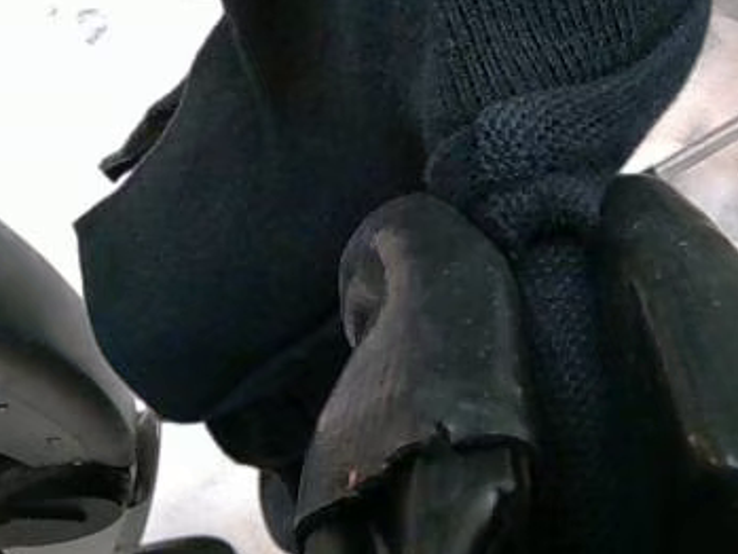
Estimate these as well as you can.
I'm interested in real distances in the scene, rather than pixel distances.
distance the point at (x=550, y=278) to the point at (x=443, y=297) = 0.014 metres.
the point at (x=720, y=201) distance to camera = 1.054 metres.
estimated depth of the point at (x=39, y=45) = 1.109 metres.
